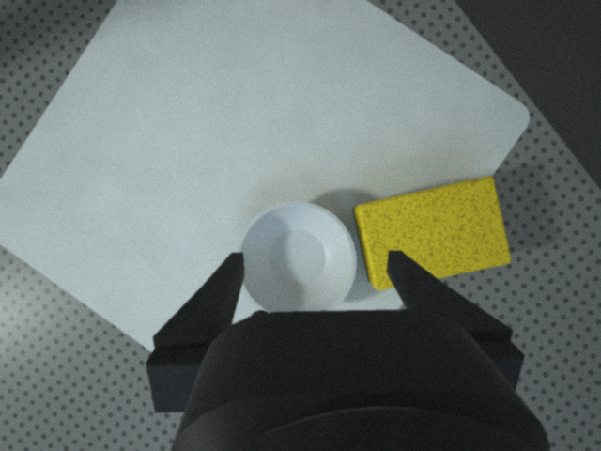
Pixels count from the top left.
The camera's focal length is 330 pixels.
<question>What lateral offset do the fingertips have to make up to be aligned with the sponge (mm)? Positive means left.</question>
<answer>-98</answer>
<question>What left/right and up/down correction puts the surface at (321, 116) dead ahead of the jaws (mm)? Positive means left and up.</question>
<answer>(-16, +58)</answer>
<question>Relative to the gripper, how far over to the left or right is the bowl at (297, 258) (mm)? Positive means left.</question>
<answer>+6</answer>
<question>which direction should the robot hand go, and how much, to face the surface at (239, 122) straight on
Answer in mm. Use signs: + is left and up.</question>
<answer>(+55, +53)</answer>
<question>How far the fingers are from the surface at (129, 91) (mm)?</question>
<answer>259</answer>
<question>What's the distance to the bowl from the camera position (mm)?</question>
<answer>286</answer>
